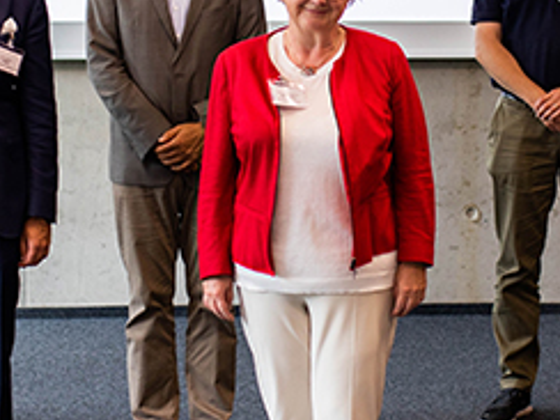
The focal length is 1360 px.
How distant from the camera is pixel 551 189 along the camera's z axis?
444cm

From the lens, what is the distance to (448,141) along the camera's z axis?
243 inches

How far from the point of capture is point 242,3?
382 cm

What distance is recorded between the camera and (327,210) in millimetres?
2745

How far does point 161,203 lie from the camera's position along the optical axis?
12.6ft

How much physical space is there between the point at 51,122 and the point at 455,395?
2.02 m

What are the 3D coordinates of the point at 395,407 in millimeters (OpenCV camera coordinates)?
(397, 675, 4620)

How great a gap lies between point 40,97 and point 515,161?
5.56 feet

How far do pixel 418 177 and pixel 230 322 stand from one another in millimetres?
904

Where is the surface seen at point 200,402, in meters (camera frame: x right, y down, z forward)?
(-0.23, 0.55, 3.89)

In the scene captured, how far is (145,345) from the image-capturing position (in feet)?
12.7

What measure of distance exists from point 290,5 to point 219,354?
4.72 feet

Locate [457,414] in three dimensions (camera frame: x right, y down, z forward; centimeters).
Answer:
(59, 68, 450)

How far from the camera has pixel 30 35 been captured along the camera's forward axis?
11.0 ft

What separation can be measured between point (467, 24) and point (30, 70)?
3000 mm

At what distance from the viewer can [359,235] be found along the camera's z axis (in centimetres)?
274

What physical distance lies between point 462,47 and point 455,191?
26.7 inches

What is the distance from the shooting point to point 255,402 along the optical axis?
4607 mm
